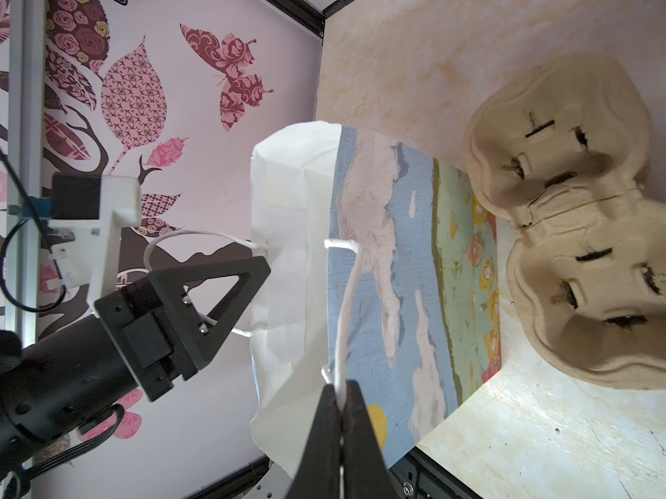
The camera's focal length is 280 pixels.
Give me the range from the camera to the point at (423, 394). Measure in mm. Around 190mm.
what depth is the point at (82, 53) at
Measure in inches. Roughly 16.5in from the viewpoint.
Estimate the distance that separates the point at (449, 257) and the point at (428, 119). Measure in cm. It's about 26.5cm.
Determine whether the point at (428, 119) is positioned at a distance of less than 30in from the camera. Yes
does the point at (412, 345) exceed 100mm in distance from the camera Yes
